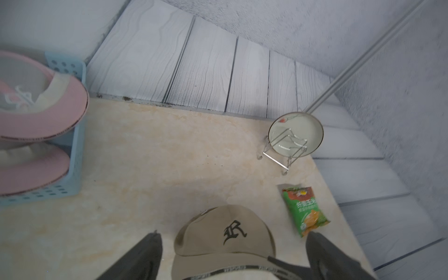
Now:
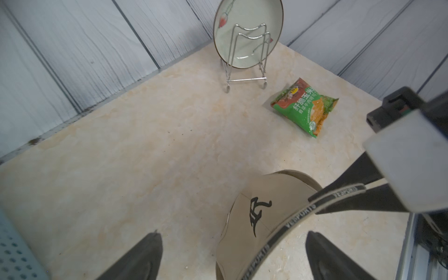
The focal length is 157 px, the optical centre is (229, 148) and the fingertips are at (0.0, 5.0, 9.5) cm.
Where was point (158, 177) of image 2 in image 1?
[183, 179]
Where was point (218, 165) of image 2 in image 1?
[225, 203]
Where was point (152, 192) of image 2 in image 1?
[173, 186]
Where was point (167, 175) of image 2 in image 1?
[189, 183]
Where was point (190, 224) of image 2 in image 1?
[183, 229]
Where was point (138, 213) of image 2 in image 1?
[156, 193]
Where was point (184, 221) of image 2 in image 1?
[180, 224]
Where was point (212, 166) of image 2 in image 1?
[221, 201]
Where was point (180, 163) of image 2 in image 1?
[202, 181]
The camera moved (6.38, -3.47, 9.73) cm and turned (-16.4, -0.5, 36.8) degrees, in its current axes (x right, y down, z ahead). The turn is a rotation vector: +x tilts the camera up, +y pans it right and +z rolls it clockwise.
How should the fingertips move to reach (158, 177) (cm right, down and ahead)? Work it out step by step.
Match in image 1: (183, 179)
Lens distortion: small
Corrected for the turn = (183, 179) rotated by (16.4, 0.5, -36.8) degrees = (199, 157)
Parallax in x = 199 - 158 = 41 px
Pixels from centre = 199 - 229 = -30 px
Depth = (focal length * move right - pixels from centre * move ahead) / parallax = (157 * 6.38 - (-30) * 9.73) / 41 = (1001.66 - (-291.9)) / 41 = 1293.56 / 41 = 31.6 cm
Right of the camera: about -14.3 cm
Down from the camera: about 5.5 cm
From the fingertips = (right, down, depth) - fingertips = (-14.3, 5.5, 31.6) - (0.0, 5.0, 9.5) = (-14.3, 0.5, 22.1) cm
Between the fingers? no
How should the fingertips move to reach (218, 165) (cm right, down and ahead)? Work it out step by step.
Match in image 1: (225, 203)
Lens distortion: small, but non-square pixels can throw off triangulation
Estimated depth: about 34.3 cm
Right of the camera: about -2.3 cm
Down from the camera: about 3.6 cm
From the fingertips = (right, down, depth) - fingertips = (-2.3, 3.6, 34.3) - (0.0, 5.0, 9.5) = (-2.3, -1.4, 24.8) cm
Between the fingers? no
